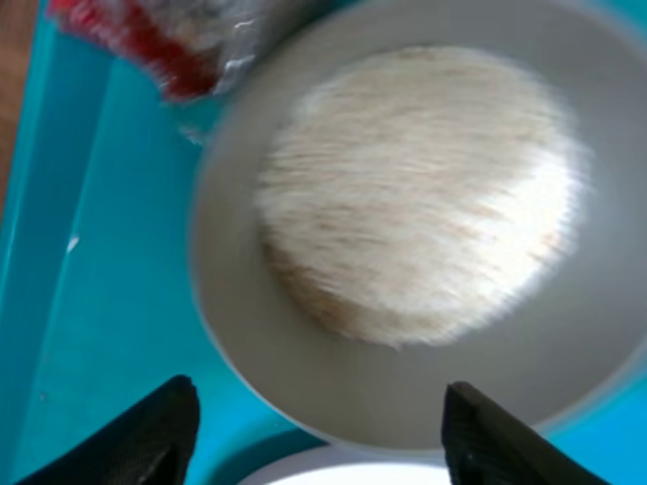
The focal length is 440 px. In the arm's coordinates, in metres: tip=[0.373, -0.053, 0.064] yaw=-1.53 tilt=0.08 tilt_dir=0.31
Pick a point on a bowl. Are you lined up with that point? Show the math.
Bowl: pixel (550, 359)
Spot straight below the gripper: (322, 286)
Offset right in the picture ≈ 0.068 m
Offset up in the picture ≈ -0.012 m
Picture right, in the arm's axes = (cos(yaw), sin(yaw)) = (cos(-1.53), sin(-1.53)) = (0.041, -0.999)
Picture up, in the arm's axes = (-sin(yaw), cos(yaw)) = (0.999, 0.041)
Move = offset right × picture right + offset up × picture up = 0.068 × (0.041, -0.999) + (-0.012) × (0.999, 0.041) = (-0.009, -0.068) m
Goal = tip + move = (0.373, -0.053) + (-0.009, -0.068) = (0.364, -0.121) m
Length of the move = √((-0.009)² + (-0.068)²) = 0.069 m
Lined up (within 0.02 m)? 0.069 ≥ 0.02, so no
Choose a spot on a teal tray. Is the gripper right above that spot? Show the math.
Teal tray: pixel (95, 332)
Spot straight below the gripper: (322, 286)
Offset right in the picture ≈ -0.089 m
Offset up in the picture ≈ -0.030 m
Picture right, in the arm's axes = (cos(yaw), sin(yaw)) = (cos(-1.53), sin(-1.53)) = (0.041, -0.999)
Picture up, in the arm's axes = (-sin(yaw), cos(yaw)) = (0.999, 0.041)
Move = offset right × picture right + offset up × picture up = -0.089 × (0.041, -0.999) + (-0.030) × (0.999, 0.041) = (-0.034, 0.088) m
Goal = tip + move = (0.373, -0.053) + (-0.034, 0.088) = (0.339, 0.035) m
Length of the move = √((-0.034)² + 0.088²) = 0.094 m
Lined up (within 0.02 m)? 0.094 ≥ 0.02, so no
